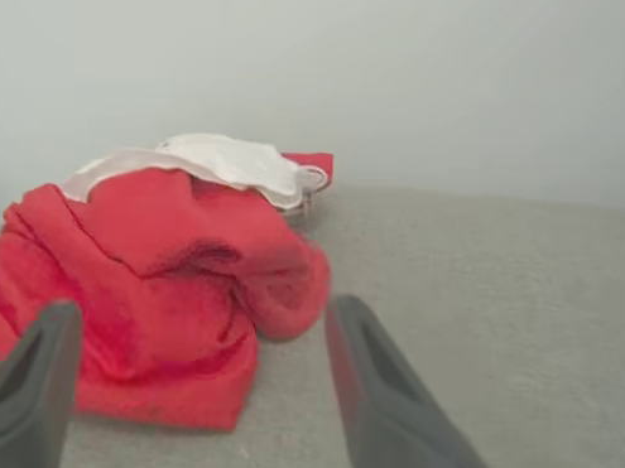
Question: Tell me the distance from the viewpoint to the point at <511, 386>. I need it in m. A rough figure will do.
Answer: 0.28m.

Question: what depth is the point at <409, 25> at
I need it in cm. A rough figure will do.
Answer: 56cm.

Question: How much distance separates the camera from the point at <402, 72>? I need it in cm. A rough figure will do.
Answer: 58cm.

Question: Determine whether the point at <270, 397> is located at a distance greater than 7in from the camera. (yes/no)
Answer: Yes.

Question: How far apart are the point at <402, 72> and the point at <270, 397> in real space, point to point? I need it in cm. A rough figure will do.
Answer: 39cm.

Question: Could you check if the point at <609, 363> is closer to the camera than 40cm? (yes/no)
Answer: Yes.

